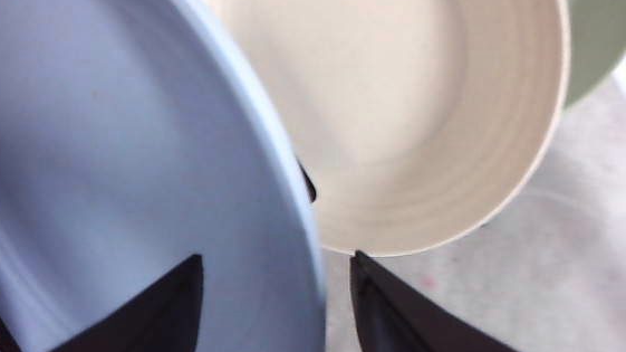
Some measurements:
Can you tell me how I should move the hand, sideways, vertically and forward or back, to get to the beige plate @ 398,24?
5.5cm to the right, 5.1cm up and 13.7cm forward.
